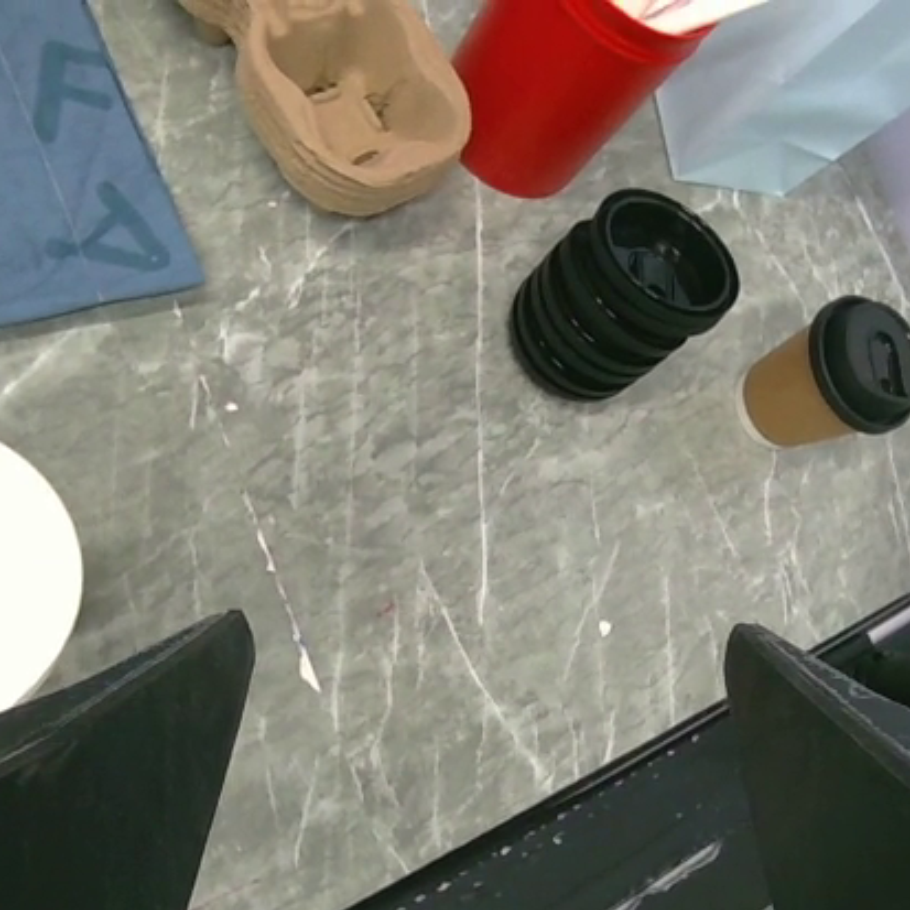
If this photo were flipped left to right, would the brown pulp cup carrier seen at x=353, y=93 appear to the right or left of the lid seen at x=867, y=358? Right.
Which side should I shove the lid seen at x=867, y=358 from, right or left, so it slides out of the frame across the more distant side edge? Right.
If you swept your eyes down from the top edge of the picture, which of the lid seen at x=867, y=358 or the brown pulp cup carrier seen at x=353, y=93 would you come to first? The brown pulp cup carrier.
